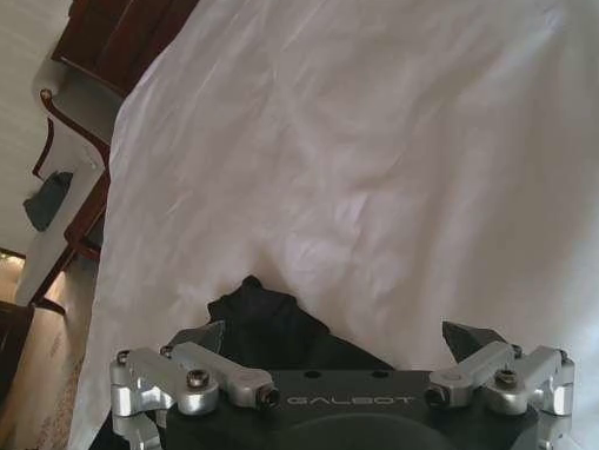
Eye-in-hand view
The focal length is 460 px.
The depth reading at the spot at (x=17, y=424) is 141.0 inches.
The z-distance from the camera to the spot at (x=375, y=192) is 16.7 inches.
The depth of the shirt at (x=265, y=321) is 17.7 inches.
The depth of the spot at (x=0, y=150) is 139.6 inches.
